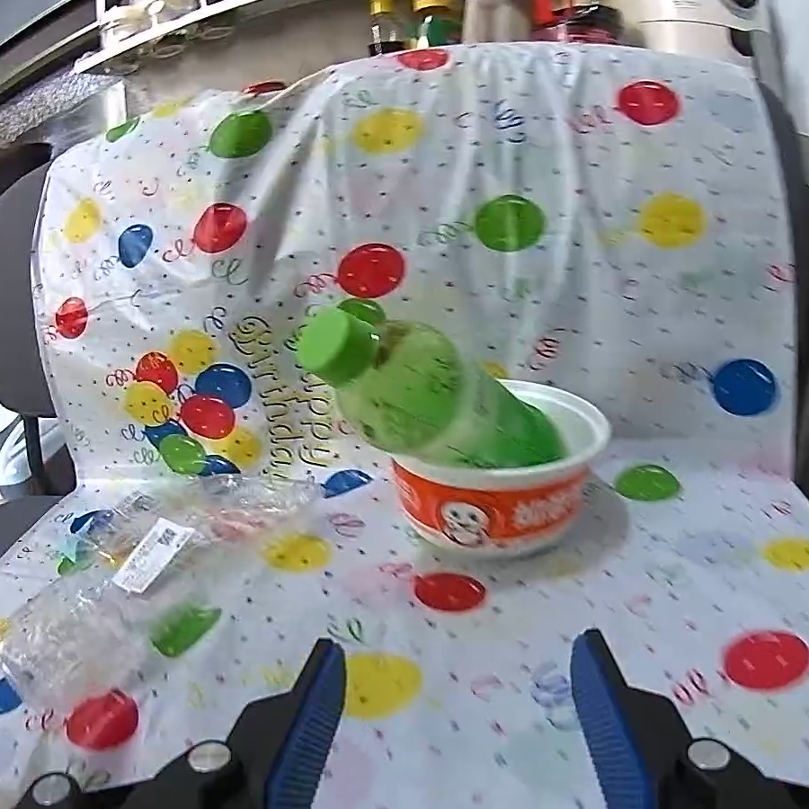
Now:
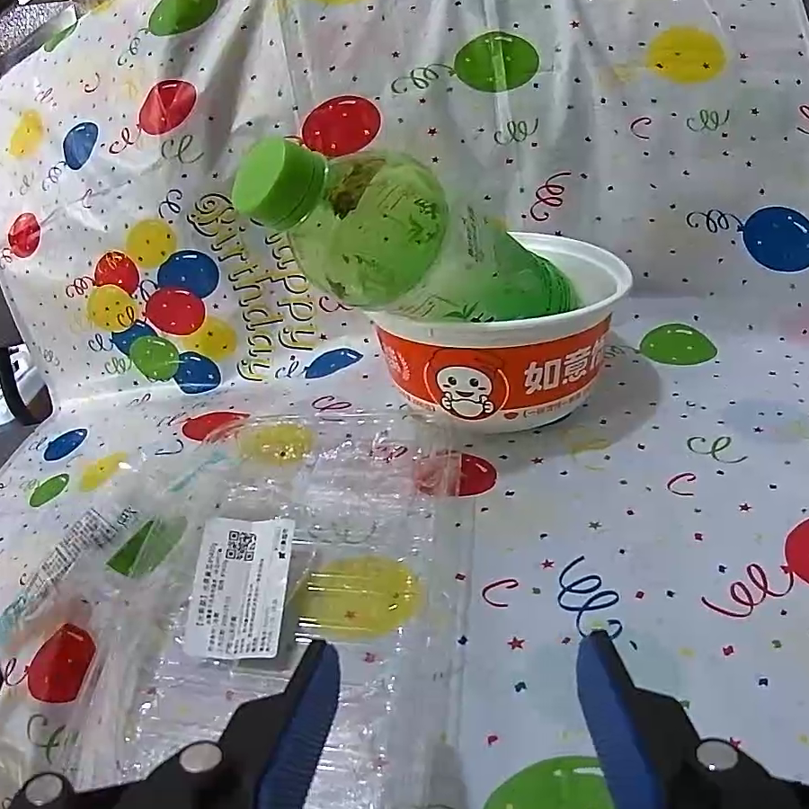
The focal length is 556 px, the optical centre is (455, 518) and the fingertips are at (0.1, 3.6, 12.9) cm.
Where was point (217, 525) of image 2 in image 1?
[237, 614]
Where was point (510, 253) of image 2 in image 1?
[508, 408]
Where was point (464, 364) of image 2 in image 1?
[466, 501]
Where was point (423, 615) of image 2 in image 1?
[421, 702]
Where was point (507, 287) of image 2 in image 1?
[505, 437]
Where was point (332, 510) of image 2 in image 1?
[346, 613]
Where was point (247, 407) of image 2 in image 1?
[268, 514]
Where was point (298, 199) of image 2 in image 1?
[355, 367]
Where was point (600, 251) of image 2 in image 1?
[584, 402]
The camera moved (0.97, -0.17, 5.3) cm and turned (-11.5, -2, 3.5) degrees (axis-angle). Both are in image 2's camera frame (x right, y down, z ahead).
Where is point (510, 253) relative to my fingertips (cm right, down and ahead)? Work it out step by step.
Match in image 1: (508, 408)
Lens distortion: too large to triangulate
Depth ≈ 23.0 cm
Right of the camera ≈ 2.5 cm
Down from the camera ≈ -11.9 cm
From the fingertips = (right, down, depth) - fingertips = (2.5, -11.9, 23.0) - (0.1, 3.6, 12.9) = (2.4, -15.5, 10.1) cm
Between the fingers? no
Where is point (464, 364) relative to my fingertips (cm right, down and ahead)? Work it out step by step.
Match in image 1: (466, 501)
Lens distortion: too large to triangulate
Depth ≈ 24.0 cm
Right of the camera ≈ 0.4 cm
Down from the camera ≈ -6.8 cm
From the fingertips = (right, down, depth) - fingertips = (0.4, -6.8, 24.0) - (0.1, 3.6, 12.9) = (0.3, -10.4, 11.1) cm
Between the fingers? no
